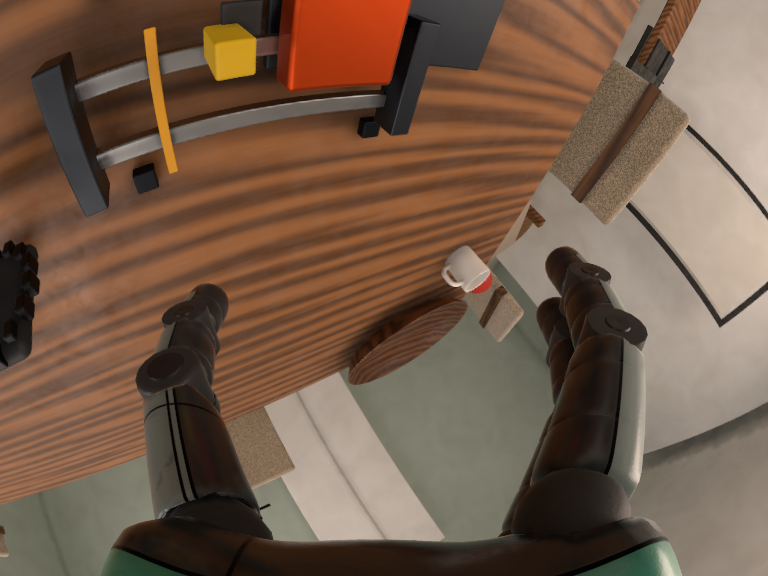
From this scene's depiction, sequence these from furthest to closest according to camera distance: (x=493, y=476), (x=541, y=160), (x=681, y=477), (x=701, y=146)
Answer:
(x=493, y=476) → (x=681, y=477) → (x=701, y=146) → (x=541, y=160)

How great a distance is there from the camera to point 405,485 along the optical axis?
102.35 inches

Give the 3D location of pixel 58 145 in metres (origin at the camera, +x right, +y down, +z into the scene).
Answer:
(-0.209, -0.091, 0.124)

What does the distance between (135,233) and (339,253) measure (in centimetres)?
31.4

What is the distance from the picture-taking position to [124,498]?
1953 mm

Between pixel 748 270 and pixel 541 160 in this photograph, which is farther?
pixel 748 270

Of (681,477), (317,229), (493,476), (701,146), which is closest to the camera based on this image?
(317,229)

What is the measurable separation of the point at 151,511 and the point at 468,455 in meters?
3.12

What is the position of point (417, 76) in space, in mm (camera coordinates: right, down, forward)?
(30, -189, 254)

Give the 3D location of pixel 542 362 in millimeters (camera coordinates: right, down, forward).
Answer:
(1992, 936, 3776)

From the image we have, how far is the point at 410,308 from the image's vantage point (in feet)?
3.08

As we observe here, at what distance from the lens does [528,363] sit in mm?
3727

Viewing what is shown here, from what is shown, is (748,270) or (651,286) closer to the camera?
(748,270)

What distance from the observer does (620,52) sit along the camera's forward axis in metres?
1.56

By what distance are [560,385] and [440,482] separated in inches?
128.96

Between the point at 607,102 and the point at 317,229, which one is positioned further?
the point at 607,102

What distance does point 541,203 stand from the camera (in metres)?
2.80

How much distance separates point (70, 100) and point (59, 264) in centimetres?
21.0

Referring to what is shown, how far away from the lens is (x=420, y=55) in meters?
0.23

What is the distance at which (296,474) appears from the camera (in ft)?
8.11

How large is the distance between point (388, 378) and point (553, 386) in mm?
3319

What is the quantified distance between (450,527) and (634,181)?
10.236 ft

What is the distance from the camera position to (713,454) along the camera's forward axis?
155.6 centimetres
